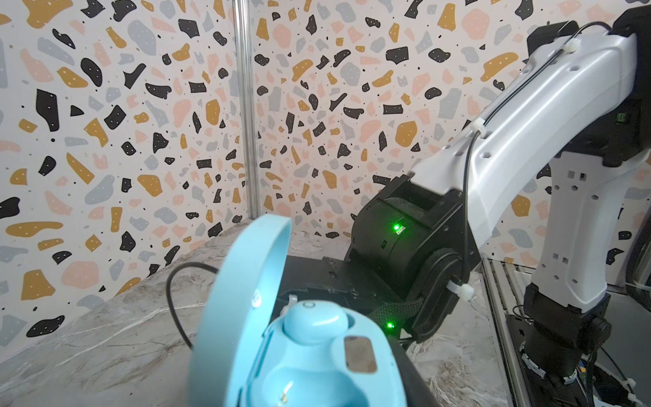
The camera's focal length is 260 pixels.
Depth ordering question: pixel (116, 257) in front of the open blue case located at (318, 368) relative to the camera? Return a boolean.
false
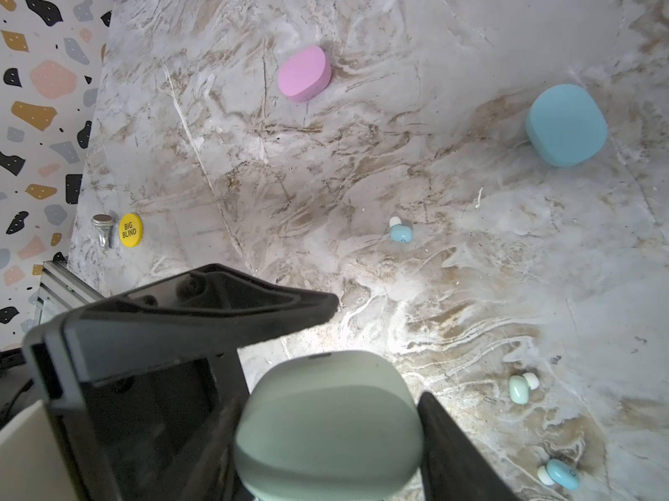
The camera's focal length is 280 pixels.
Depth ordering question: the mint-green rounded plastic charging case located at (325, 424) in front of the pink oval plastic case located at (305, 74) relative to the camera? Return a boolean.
true
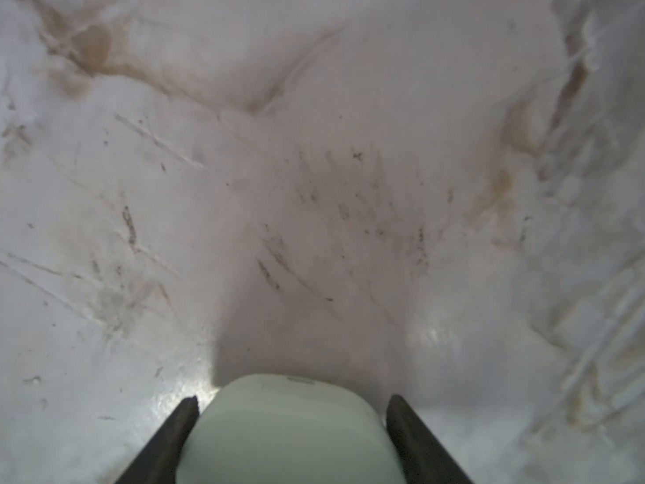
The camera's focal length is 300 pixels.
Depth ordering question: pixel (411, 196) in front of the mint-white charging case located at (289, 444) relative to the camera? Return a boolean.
false
